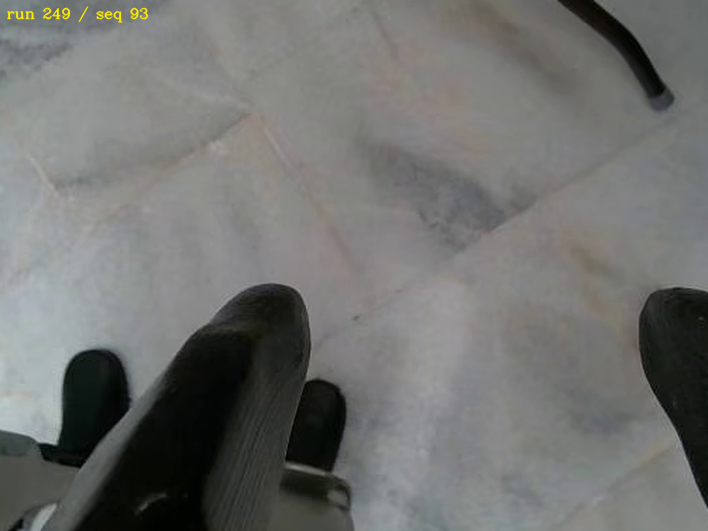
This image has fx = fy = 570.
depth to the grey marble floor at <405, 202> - 67cm
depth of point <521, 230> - 67cm
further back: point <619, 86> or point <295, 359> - Point <619, 86>
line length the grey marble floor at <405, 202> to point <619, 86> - 30cm
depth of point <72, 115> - 71cm
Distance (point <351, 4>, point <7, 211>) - 48cm
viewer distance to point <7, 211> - 70cm
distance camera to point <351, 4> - 70cm
